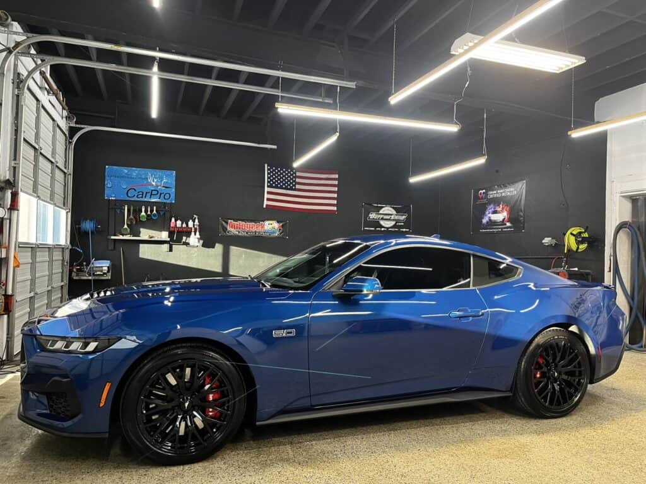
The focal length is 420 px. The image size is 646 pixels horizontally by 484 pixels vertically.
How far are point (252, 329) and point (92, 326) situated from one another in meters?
0.75

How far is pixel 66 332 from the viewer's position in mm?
1968

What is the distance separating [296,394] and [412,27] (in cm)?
474

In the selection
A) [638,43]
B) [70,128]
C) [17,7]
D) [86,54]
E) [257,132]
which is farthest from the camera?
[257,132]

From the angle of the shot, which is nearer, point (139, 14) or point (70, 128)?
point (139, 14)

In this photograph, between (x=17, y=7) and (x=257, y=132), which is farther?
(x=257, y=132)

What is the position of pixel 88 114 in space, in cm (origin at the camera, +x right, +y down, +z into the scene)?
(-448, -243, 795)

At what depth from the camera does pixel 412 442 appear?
2.39m

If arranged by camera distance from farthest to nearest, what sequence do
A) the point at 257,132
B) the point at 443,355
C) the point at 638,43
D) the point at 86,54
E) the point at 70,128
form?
the point at 257,132 → the point at 70,128 → the point at 86,54 → the point at 638,43 → the point at 443,355

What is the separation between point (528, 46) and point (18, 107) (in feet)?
15.5

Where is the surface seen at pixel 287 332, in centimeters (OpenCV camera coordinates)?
(-19, 48, 222)

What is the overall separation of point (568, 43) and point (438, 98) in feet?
5.70

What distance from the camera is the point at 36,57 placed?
13.4 feet

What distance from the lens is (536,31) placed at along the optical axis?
507 centimetres

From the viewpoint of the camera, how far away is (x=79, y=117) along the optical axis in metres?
7.92

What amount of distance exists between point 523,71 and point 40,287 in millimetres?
7419

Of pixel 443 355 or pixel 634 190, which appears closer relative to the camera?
pixel 443 355

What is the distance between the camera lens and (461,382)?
8.54ft

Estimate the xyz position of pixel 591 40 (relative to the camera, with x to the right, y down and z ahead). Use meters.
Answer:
(3.47, -2.62, 5.40)

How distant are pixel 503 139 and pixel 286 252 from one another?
206 inches

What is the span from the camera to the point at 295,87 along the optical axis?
273 inches

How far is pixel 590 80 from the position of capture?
20.9ft

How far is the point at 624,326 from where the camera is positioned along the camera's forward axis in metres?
3.07
